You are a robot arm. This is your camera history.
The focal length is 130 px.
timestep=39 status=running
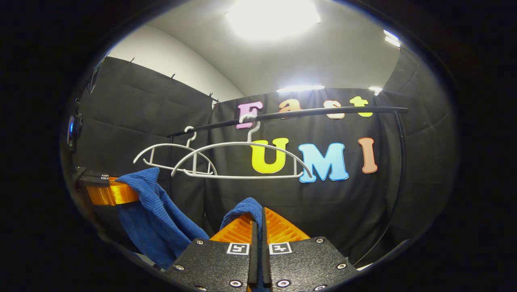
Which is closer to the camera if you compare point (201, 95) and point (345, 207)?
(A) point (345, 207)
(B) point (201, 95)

A

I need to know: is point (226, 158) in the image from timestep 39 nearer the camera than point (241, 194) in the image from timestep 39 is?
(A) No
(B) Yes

A

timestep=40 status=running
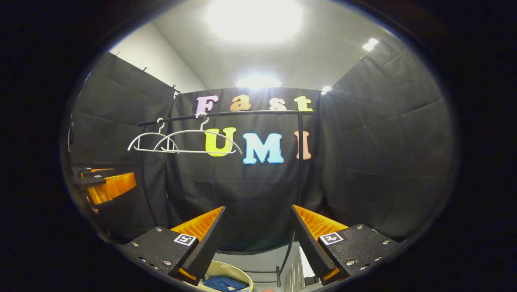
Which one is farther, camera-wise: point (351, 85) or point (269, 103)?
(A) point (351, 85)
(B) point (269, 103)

B

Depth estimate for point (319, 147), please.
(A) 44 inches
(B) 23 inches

A

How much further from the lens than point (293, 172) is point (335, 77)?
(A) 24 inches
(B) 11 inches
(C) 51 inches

C

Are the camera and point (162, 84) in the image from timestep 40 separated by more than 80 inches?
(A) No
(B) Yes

A

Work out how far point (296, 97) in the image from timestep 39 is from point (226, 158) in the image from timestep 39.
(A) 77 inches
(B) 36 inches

B

